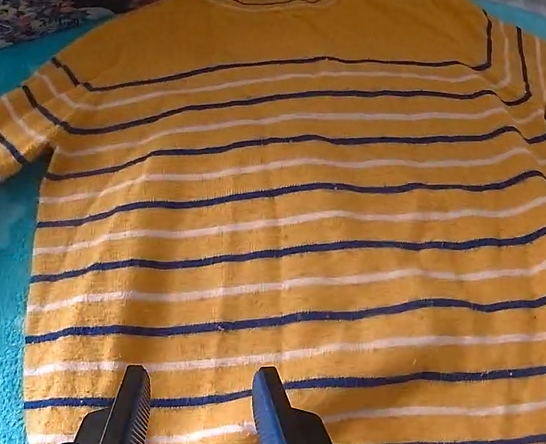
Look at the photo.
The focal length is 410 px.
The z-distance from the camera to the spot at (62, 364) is 190 millimeters.
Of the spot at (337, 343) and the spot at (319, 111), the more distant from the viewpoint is the spot at (319, 111).
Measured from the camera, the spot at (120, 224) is 238 millimeters away.
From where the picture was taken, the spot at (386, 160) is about 264 millimeters away.
